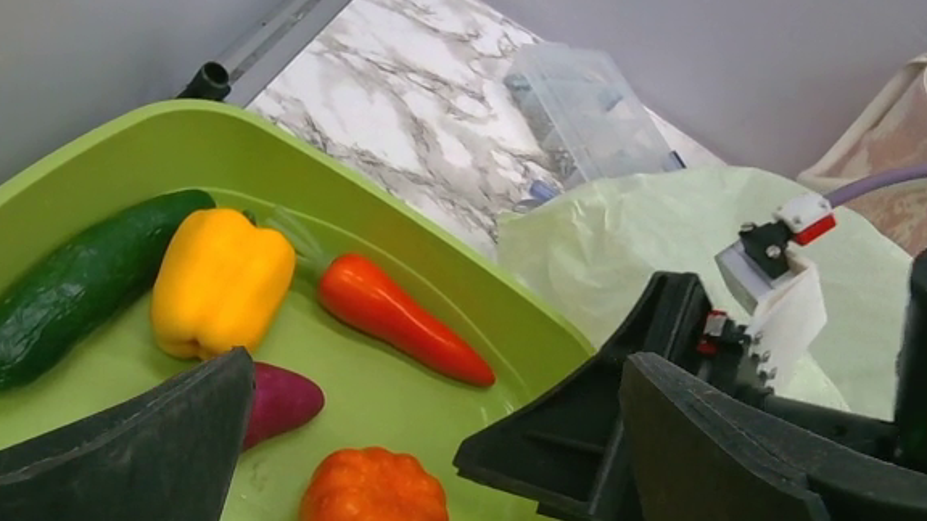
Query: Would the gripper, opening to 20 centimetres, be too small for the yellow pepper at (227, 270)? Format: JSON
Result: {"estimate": false}
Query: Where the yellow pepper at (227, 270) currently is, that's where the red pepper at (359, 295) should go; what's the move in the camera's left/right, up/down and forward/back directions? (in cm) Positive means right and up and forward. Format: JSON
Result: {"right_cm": -6, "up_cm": 1, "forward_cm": -7}
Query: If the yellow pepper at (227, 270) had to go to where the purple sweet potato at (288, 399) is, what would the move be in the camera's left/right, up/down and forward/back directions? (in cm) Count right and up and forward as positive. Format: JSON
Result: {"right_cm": 3, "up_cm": -7, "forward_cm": 1}
